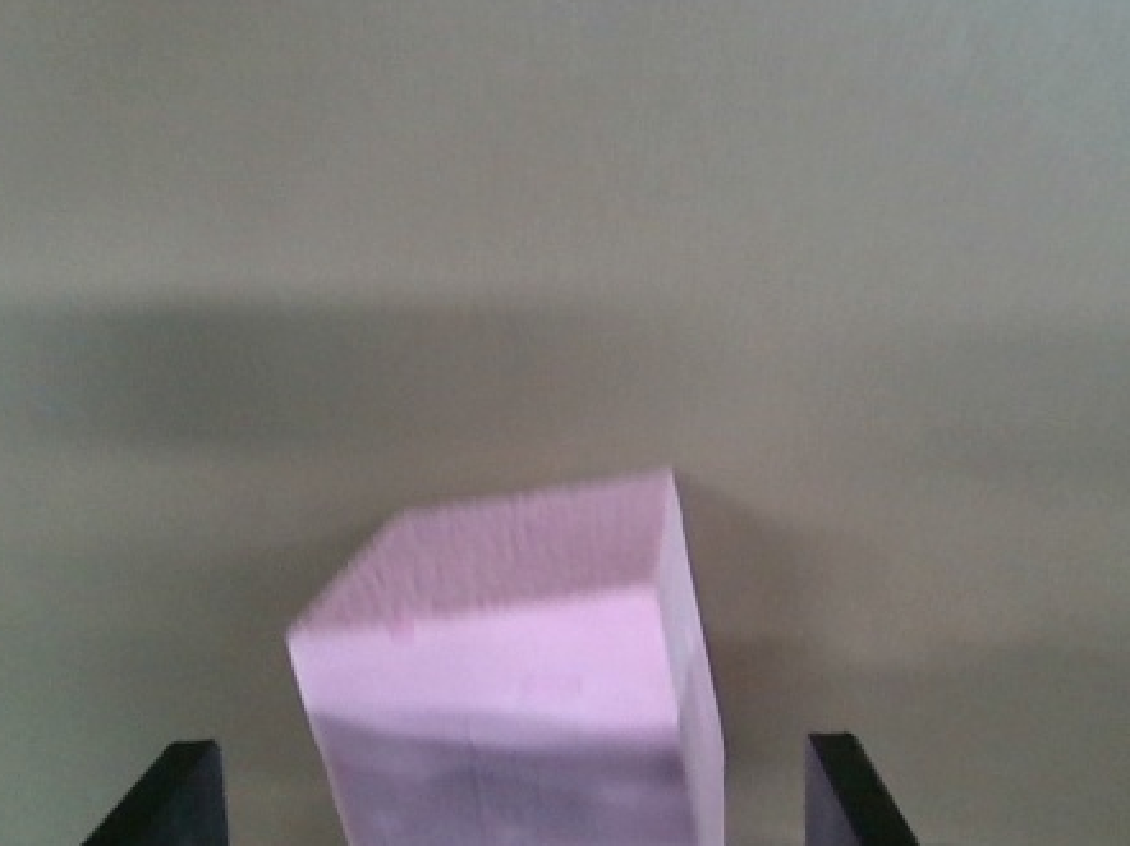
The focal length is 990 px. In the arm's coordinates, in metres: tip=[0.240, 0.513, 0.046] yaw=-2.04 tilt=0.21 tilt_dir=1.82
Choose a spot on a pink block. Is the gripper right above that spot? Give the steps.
Pink block: pixel (507, 686)
Spot straight below the gripper: (519, 749)
Error right in the picture ≈ 0.004 m
Error up in the picture ≈ 0.026 m
Picture right, in the arm's axes = (cos(yaw), sin(yaw)) = (cos(-2.04), sin(-2.04)) = (-0.452, -0.892)
Picture up, in the arm's axes = (-sin(yaw), cos(yaw)) = (0.892, -0.452)
Move = error right × picture right + error up × picture up = 0.004 × (-0.452, -0.892) + 0.026 × (0.892, -0.452) = (0.021, -0.015) m
Target = tip + move = (0.240, 0.513) + (0.021, -0.015) = (0.261, 0.498) m
Length of the move = √(0.021² + (-0.015)²) = 0.026 m
Lined up (within 0.02 m)? 0.026 ≥ 0.02, so no
